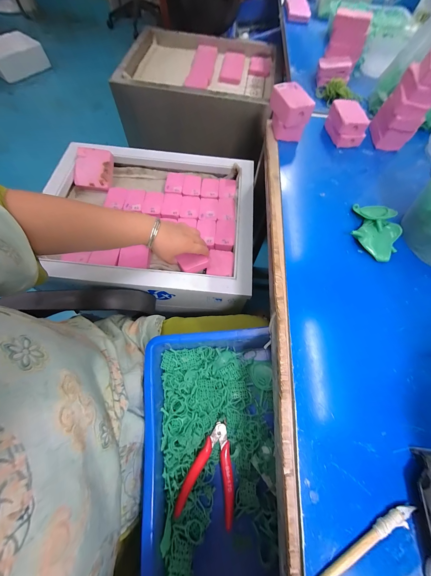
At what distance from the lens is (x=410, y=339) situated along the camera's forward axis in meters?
0.24

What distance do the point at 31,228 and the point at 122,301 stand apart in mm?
182

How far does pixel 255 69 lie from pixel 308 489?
108.9cm

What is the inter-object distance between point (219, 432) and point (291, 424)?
146 millimetres

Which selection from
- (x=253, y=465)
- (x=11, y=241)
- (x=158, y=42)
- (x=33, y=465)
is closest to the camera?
(x=33, y=465)

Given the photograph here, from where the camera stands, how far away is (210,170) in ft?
1.90

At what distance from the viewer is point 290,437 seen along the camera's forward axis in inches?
7.76

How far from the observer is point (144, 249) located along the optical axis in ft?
1.52

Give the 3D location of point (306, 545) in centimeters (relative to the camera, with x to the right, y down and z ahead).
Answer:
(7.2, 20.3, 16.5)

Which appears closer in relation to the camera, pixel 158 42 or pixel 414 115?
pixel 414 115

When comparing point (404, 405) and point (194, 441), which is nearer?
point (404, 405)

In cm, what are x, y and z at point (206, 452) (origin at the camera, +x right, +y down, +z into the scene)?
(-1.3, 23.0, 29.2)

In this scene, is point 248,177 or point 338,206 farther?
point 248,177

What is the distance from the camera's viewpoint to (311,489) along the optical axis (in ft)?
0.59

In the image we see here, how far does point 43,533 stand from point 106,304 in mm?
312

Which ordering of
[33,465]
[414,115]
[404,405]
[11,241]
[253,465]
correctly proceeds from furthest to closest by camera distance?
[414,115], [253,465], [11,241], [404,405], [33,465]

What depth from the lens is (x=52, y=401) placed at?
172mm

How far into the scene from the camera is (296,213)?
1.028 feet

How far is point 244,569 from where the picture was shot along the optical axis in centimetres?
25.2

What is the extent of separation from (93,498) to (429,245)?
0.46 metres

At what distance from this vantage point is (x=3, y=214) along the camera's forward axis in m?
0.24

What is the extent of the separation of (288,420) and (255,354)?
0.16 meters

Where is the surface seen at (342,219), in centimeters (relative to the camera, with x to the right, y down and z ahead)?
(18.7, -10.1, 30.7)
